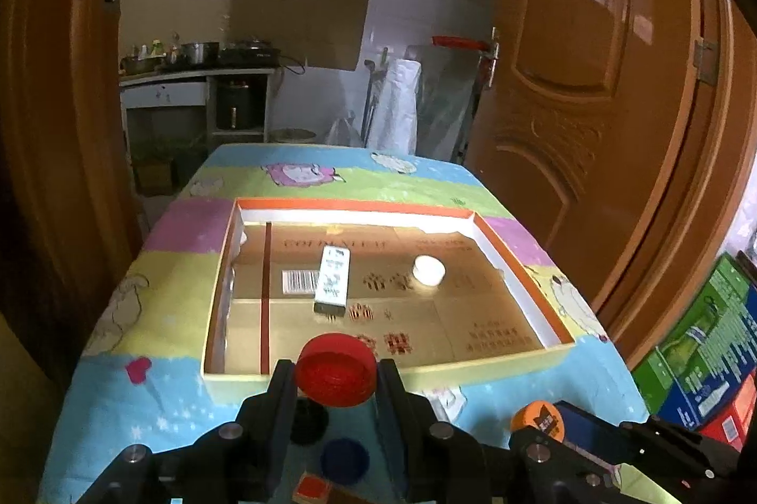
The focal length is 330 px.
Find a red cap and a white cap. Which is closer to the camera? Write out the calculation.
Red cap: pixel (336, 367), depth ≈ 11.1 cm
White cap: pixel (427, 269), depth ≈ 30.4 cm
Compare the depths: 11.1 < 30.4
Answer: red cap
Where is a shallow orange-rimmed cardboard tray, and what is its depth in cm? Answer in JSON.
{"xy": [487, 324], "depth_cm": 27.9}
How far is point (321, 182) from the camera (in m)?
0.480
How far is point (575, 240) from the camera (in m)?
0.608
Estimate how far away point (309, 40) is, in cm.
165.3
